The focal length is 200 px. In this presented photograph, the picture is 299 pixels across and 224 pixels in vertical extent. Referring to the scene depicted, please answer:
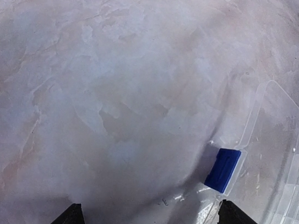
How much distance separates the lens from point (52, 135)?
0.101 m

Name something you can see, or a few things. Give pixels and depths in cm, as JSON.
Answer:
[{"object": "box", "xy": [289, 167], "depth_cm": 12.6}]

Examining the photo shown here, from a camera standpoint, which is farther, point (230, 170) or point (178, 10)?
point (178, 10)

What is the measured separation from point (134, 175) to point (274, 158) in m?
0.106

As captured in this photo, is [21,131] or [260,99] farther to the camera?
[260,99]

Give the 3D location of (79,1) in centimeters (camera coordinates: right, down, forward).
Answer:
(-5.1, -8.2, 12.2)

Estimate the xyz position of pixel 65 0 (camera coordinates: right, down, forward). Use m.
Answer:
(-0.062, -0.083, 0.120)

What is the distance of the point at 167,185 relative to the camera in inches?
4.22

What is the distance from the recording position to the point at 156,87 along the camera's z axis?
11.8cm

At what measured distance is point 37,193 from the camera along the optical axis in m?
0.093

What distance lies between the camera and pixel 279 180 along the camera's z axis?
12.2 centimetres

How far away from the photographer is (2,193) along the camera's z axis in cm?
8.8

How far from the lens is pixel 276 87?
13.8 cm

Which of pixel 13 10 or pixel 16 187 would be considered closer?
pixel 16 187

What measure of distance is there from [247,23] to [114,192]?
0.170 m

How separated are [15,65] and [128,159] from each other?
0.095m

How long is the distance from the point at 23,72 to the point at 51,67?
0.020 metres

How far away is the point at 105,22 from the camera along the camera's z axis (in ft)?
0.398
